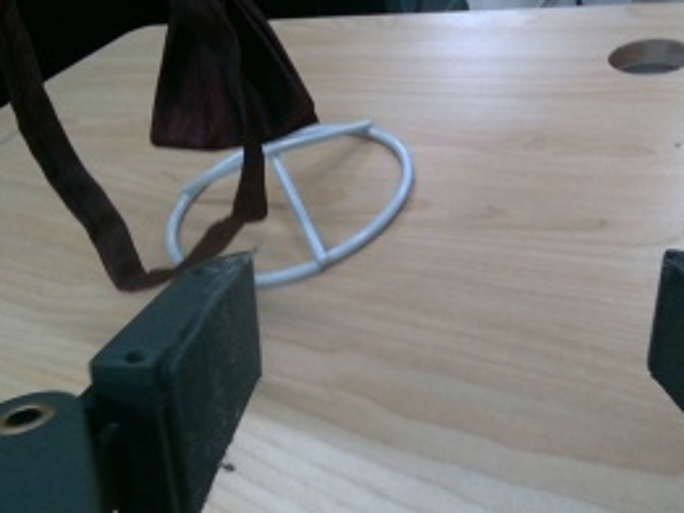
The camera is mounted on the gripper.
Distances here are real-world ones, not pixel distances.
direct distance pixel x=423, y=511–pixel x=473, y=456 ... 23 mm.
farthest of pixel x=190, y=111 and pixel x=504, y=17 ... Pixel x=504, y=17.
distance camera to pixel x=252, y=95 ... 183 mm.
